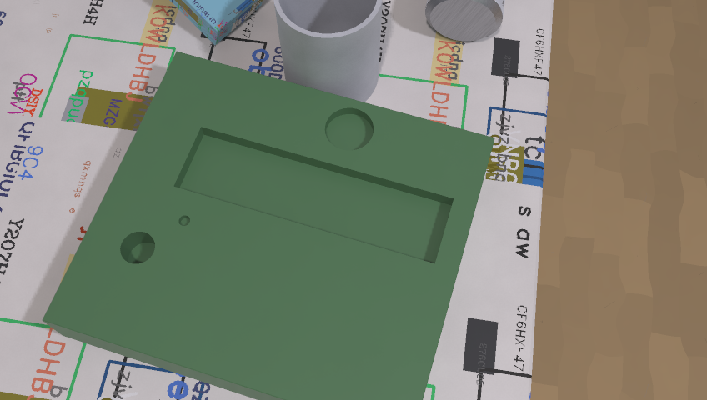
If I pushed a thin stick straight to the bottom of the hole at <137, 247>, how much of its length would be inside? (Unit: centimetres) 1.8
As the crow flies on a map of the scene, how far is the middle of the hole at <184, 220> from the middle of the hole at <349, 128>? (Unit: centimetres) 11.6
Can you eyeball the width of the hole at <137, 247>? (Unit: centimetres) 2.0
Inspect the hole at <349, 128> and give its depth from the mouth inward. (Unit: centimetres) 0.8
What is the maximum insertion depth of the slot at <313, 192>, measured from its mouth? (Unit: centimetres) 1.0
